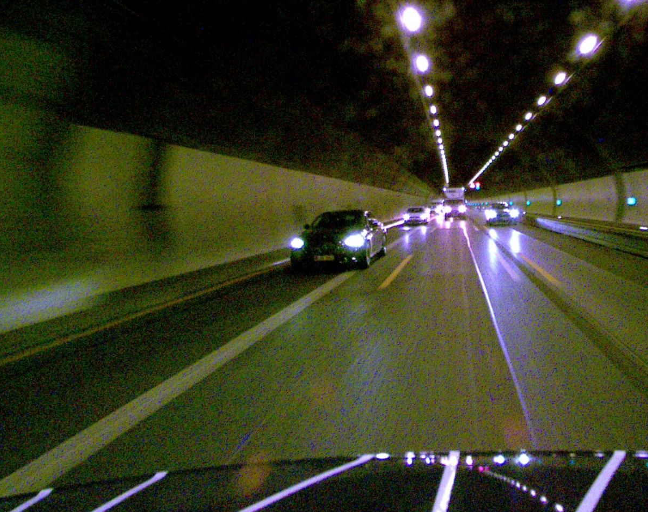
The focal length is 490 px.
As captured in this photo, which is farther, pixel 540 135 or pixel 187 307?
pixel 540 135

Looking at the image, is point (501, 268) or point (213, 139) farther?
point (213, 139)

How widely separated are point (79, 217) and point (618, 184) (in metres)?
27.9

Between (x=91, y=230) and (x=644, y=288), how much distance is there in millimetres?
10135

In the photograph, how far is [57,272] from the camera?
866cm

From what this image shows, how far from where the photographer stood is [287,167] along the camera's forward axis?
757 inches

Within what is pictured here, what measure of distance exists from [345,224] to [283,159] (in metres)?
4.41

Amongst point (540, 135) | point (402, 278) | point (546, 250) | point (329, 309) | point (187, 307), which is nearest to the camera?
point (329, 309)

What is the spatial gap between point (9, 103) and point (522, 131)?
35.1 meters

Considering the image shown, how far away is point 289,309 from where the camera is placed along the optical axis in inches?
345

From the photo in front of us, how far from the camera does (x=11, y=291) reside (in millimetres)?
7904

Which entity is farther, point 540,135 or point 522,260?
point 540,135

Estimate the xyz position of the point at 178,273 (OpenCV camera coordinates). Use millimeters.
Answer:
(-3008, 347, 12372)

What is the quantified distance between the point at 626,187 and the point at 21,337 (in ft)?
93.0

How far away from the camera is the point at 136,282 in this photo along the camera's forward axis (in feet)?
36.4

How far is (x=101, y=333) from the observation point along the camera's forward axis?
7.98 m

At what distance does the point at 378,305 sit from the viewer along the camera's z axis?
8.43 meters

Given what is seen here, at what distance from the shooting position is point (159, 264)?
11.9 m

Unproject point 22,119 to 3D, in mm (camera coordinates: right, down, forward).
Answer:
(-3937, -1941, 7951)

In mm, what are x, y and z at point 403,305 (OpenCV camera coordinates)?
(1383, 831, 8145)

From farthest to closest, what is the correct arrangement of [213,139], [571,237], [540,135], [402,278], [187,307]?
[540,135] → [571,237] → [213,139] → [402,278] → [187,307]

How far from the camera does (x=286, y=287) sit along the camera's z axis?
11237 mm

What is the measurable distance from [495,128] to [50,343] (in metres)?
38.3
